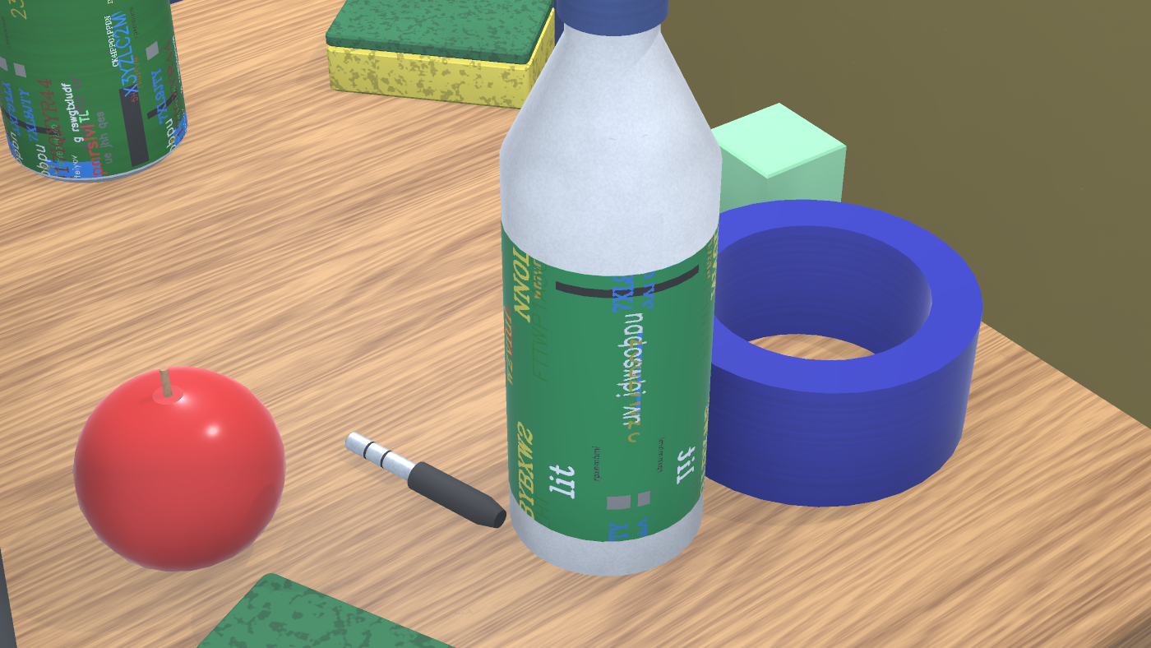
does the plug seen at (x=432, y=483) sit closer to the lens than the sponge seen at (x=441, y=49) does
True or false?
true
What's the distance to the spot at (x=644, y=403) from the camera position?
That's 21.3 inches.
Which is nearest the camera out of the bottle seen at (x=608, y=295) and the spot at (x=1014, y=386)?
It's the bottle seen at (x=608, y=295).
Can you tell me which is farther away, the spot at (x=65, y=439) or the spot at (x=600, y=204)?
The spot at (x=65, y=439) is the more distant one.
